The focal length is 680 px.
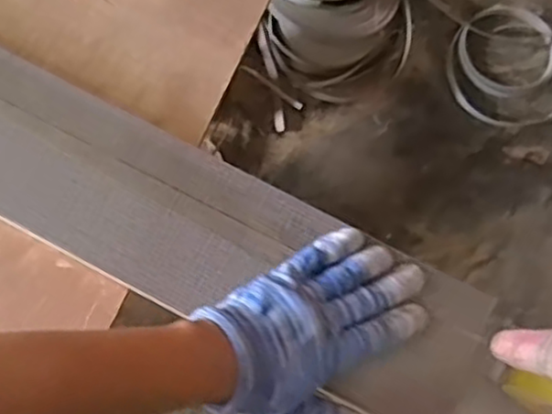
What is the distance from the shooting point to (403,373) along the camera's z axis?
20.05 inches

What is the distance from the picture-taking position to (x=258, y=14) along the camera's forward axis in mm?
568

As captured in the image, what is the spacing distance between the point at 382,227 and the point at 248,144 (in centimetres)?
34.9

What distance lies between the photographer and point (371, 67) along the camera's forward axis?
163.1 cm

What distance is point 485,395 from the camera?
4.774ft

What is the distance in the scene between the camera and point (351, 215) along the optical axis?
5.106 ft

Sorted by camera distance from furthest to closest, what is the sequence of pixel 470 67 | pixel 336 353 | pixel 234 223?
pixel 470 67 → pixel 234 223 → pixel 336 353

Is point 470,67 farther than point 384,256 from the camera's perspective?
Yes

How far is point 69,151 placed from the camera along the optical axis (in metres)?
0.490

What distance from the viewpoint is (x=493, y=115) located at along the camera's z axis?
169.1 centimetres

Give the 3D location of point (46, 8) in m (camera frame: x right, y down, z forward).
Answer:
(-0.191, -0.164, 0.541)

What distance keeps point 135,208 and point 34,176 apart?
0.261 ft

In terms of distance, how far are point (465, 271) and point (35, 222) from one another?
3.933 ft

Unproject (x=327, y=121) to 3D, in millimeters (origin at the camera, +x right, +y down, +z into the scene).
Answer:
(109, -196, 1604)

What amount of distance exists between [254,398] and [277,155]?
1154mm

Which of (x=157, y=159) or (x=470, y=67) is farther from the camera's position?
(x=470, y=67)

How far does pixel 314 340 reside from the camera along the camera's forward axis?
450mm

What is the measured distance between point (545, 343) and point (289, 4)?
4.152ft

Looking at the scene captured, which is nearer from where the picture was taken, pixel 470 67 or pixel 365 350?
pixel 365 350

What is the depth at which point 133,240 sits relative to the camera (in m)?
0.487

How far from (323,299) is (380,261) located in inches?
2.08

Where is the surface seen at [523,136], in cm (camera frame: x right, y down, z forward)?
(55.2, -15.9, 167.6)

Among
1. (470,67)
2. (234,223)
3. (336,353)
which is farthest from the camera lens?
(470,67)
